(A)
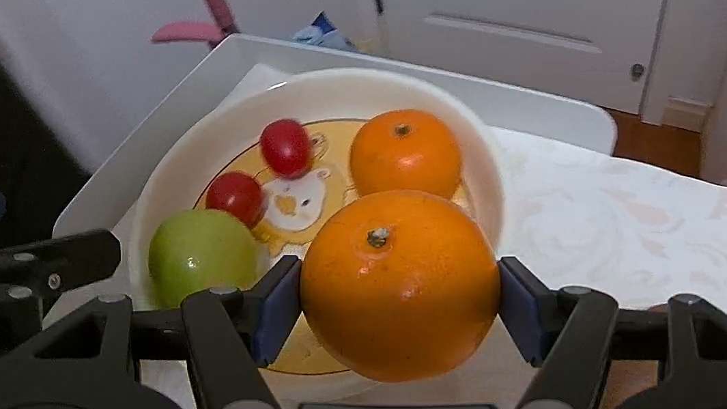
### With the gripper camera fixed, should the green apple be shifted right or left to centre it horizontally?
right

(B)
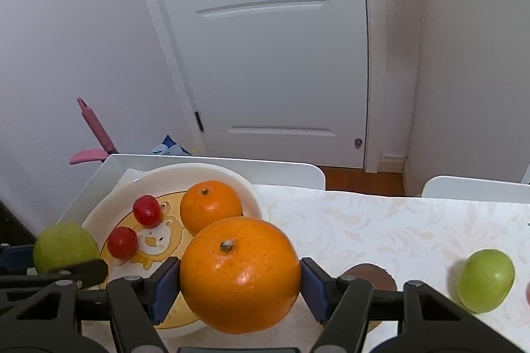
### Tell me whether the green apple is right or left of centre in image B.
left

